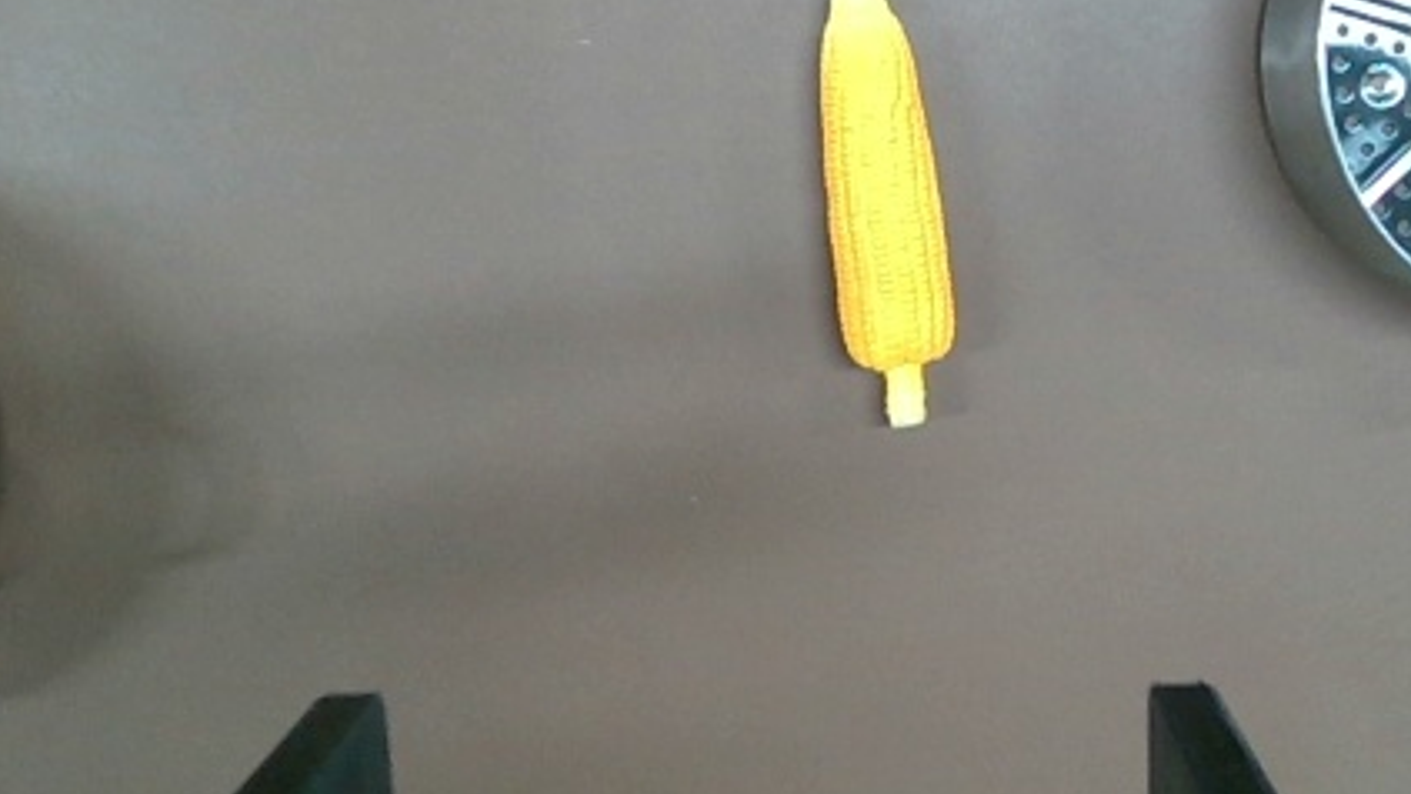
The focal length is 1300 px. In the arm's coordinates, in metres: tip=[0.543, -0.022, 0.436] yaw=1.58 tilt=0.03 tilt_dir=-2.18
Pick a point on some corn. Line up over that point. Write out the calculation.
Corn: at (892, 281)
Going straight down, the gripper lands at: (846, 282)
Gap right in the image ≈ 0.020 m
Gap up in the image ≈ 0.001 m
Image right, in the arm's axes = (cos(yaw), sin(yaw)) = (cos(1.58), sin(1.58)) = (-0.009, 1.000)
Image up, in the arm's axes = (-sin(yaw), cos(yaw)) = (-1.000, -0.009)
Move = gap right × image right + gap up × image up = 0.020 × (-0.009, 1.000) + 0.001 × (-1.000, -0.009) = (-0.001, 0.020) m
Goal = tip + move = (0.543, -0.022) + (-0.001, 0.020) = (0.542, -0.002) m
Distance to move = √((-0.001)² + 0.020²) = 0.02002 m
Already lined up (within 0.02 m)? 0.02002 ≥ 0.02, so no
